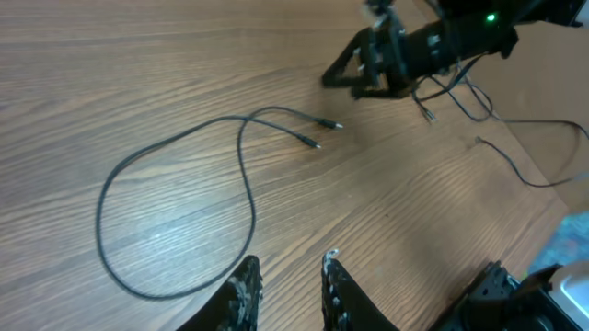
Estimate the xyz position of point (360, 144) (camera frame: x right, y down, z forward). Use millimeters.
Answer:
(118, -39, 547)

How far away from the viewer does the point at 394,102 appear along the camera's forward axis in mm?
648

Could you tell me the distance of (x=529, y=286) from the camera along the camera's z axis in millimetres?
350

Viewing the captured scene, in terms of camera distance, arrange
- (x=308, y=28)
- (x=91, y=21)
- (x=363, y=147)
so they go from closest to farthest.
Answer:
(x=91, y=21), (x=363, y=147), (x=308, y=28)

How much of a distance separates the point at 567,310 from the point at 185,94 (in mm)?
534

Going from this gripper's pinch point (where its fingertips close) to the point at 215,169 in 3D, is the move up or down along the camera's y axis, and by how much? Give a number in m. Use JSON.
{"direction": "up", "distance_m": 0.029}

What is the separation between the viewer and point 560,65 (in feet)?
2.32

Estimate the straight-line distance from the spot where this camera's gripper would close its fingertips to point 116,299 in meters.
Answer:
0.29

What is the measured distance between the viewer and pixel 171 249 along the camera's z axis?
0.34m

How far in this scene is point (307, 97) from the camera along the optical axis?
54.3cm

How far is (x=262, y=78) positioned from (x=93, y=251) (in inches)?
13.91

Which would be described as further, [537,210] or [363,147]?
[537,210]

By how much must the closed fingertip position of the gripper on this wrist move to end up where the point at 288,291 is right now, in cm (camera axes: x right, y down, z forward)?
(-0.8, 12.5, 28.4)

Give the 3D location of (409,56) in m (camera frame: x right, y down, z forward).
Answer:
(0.143, -0.138, 0.375)

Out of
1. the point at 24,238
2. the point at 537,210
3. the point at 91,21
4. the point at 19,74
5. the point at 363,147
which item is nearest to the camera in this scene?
the point at 24,238

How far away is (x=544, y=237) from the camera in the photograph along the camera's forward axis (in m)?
0.67

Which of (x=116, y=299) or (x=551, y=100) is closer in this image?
(x=116, y=299)

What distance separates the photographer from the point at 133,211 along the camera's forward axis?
1.127 feet

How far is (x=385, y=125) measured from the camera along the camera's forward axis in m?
0.60

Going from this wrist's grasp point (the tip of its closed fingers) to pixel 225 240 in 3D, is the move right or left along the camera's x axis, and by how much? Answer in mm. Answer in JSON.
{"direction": "left", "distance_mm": 87}

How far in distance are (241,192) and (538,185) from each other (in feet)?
2.55

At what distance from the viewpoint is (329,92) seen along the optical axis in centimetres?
57.4

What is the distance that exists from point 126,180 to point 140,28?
25.3cm

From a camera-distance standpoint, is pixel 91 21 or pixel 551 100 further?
pixel 551 100

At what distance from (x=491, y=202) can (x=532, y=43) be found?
427 mm

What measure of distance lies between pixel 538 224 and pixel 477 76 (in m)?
0.43

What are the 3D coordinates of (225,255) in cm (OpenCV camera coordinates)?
(-8.5, 10.9, 36.6)
